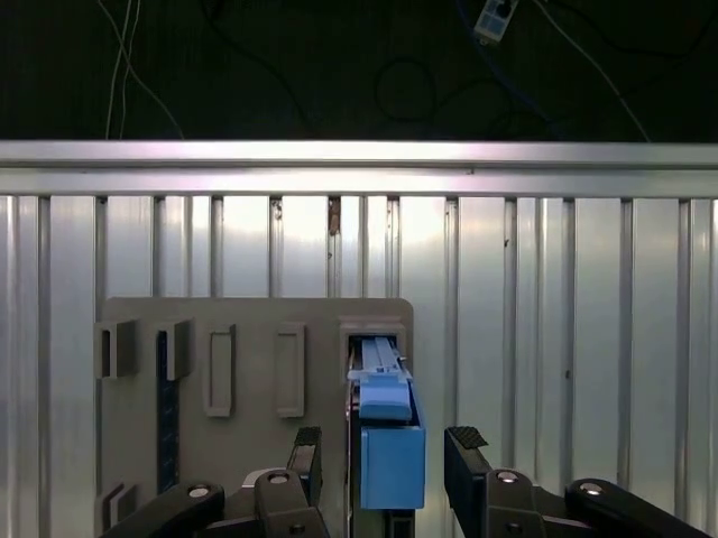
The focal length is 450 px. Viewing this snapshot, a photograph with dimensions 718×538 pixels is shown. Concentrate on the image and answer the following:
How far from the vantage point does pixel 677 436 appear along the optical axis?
0.302m

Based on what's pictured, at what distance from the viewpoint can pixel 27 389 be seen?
11.92 inches

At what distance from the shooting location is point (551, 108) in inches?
43.62

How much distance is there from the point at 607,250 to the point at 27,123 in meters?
1.362

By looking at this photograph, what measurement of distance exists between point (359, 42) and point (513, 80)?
39.7 cm

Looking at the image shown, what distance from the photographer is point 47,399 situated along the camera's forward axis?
11.99 inches

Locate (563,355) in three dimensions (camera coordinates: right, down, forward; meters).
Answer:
(0.142, 0.056, 0.303)

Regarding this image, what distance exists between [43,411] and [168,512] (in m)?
0.275

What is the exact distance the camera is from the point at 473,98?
1108 millimetres

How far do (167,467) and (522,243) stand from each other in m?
0.274

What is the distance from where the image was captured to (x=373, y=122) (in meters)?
1.111

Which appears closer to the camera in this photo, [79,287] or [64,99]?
[79,287]

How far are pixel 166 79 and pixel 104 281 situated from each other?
1.010 m

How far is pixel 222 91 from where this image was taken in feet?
3.675

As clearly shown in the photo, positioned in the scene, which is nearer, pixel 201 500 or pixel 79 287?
pixel 201 500

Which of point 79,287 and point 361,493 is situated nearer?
point 361,493

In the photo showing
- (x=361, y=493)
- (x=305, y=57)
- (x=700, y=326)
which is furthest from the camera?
(x=305, y=57)

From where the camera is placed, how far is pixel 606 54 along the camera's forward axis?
3.639ft

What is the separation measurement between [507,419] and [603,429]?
0.065 metres

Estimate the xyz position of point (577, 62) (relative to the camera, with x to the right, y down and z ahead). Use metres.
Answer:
(0.555, -0.533, 1.108)

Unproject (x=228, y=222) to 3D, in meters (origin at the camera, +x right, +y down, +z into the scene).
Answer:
(-0.087, -0.035, 0.302)

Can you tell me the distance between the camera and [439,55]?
3.633 ft

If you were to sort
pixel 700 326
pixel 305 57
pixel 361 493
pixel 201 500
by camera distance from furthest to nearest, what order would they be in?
1. pixel 305 57
2. pixel 700 326
3. pixel 361 493
4. pixel 201 500
